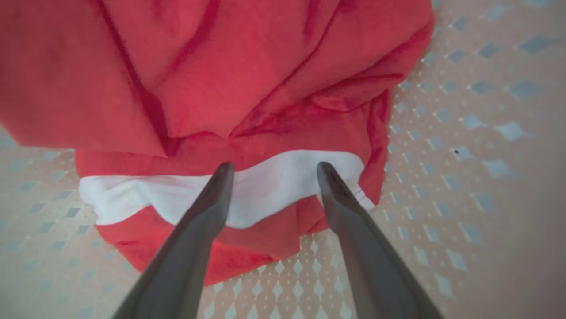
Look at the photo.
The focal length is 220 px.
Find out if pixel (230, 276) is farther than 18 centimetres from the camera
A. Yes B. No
B. No
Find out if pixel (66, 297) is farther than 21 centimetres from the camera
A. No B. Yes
A. No
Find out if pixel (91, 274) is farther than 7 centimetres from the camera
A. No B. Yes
B. Yes
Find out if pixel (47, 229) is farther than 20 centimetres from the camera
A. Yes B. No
B. No
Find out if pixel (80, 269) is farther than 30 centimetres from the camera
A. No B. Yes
A. No
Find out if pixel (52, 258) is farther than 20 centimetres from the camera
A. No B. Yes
A. No
